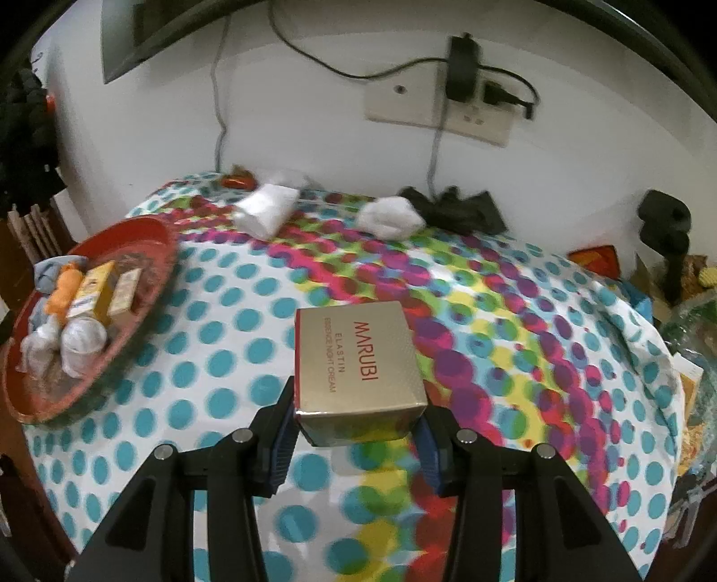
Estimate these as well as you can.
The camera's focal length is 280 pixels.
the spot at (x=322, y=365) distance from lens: 0.091 m
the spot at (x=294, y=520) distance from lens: 0.122 m
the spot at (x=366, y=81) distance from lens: 0.247 m
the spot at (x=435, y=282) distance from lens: 0.253 m
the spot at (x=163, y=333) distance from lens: 0.210 m
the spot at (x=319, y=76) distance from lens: 0.258 m
